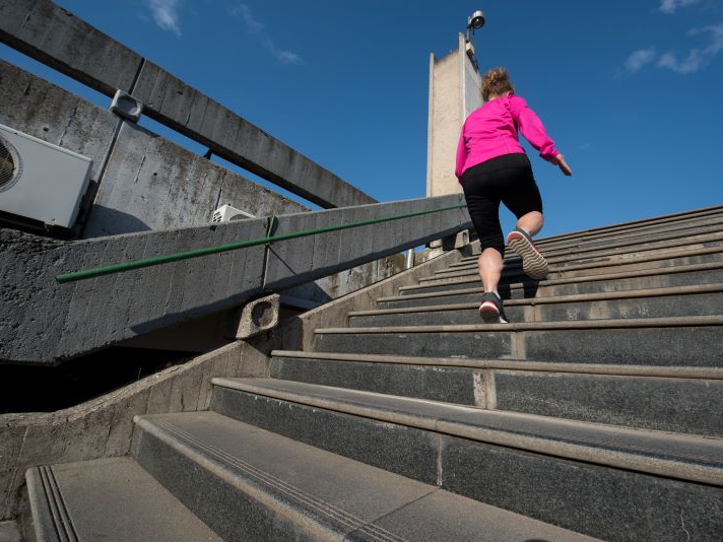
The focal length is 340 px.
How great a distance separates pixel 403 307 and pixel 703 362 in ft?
8.43

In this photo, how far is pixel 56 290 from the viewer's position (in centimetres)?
213

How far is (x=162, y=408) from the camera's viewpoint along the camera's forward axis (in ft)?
8.03

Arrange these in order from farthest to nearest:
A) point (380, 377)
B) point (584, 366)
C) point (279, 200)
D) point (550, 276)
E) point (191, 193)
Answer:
1. point (279, 200)
2. point (191, 193)
3. point (550, 276)
4. point (380, 377)
5. point (584, 366)

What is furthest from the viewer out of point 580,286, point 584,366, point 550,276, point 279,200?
point 279,200

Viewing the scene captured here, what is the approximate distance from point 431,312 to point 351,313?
101 centimetres

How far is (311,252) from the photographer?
3.70 meters

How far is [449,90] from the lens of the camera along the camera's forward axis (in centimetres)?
1007

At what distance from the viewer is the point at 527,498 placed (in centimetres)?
105

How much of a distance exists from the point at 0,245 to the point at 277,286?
5.96 ft

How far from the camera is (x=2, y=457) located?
1873 mm

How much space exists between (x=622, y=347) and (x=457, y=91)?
10.00m

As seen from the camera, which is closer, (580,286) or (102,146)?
(580,286)

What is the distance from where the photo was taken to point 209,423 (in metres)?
2.21

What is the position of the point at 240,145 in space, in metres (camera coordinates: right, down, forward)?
(-1.74, -1.82, 5.01)

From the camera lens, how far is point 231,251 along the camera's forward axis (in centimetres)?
300

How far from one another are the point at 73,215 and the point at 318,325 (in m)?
2.30

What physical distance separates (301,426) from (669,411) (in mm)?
1657

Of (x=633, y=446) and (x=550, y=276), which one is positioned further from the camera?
(x=550, y=276)

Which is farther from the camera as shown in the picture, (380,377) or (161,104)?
(161,104)

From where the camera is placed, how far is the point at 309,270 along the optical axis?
3.65 m

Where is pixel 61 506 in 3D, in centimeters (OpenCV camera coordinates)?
(-127, 100, 150)

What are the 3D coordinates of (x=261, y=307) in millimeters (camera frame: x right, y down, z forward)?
(-880, 319, 3062)
